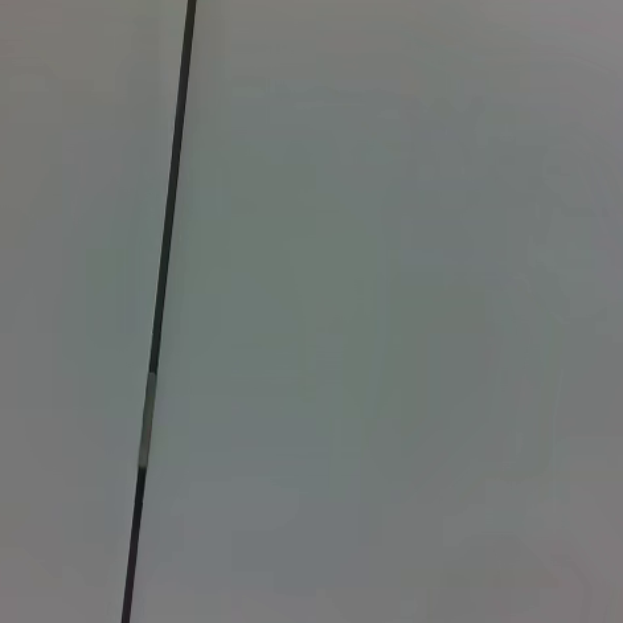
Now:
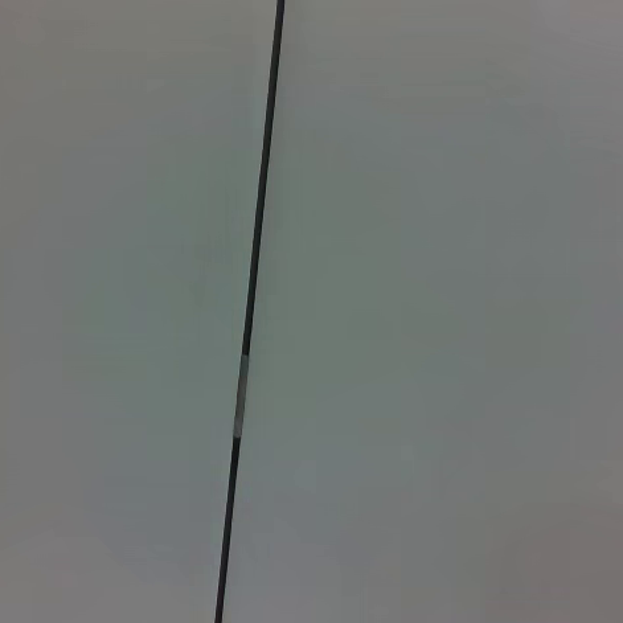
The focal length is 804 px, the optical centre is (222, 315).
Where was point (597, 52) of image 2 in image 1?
[542, 41]
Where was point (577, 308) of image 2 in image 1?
[519, 323]
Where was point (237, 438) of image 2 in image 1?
[142, 468]
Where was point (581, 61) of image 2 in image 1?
[525, 50]
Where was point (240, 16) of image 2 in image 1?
out of view
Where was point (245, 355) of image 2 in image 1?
[152, 372]
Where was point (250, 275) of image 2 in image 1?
[160, 281]
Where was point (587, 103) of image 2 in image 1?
[532, 97]
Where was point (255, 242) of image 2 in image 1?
[166, 244]
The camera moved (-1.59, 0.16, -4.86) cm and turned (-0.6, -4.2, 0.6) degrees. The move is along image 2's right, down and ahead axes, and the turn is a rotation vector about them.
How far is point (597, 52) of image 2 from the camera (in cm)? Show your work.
In image 1: (542, 41)
Lens distortion: small
Without the rotation = (542, 41) rotated by (0.6, 4.2, -0.6) degrees = (611, 19)
Disparity in y = 19 - 52 = -33 px
Pixels from centre = 19 - 315 = -296 px
Depth = (focal length * move down - pixels from centre * move ahead) / disparity = (804 * 0.16 - (-296) * (-4.86)) / (-33) = (128.64 - 1438.56) / (-33) = -1309.92 / (-33) = 39.7 cm
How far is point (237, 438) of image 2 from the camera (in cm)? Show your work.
In image 1: (142, 468)
Lens distortion: small
Without the rotation = (142, 468) rotated by (0.6, 4.2, -0.6) degrees = (203, 459)
Disparity in x = 203 - 237 = -34 px
Pixels from centre = 203 - 222 = -19 px
Depth = (focal length * move right - pixels from centre * move ahead) / disparity = (804 * (-1.59) - (-19) * (-4.86)) / (-34) = (-1278.36 - 92.34) / (-34) = -1370.7 / (-34) = 40.3 cm
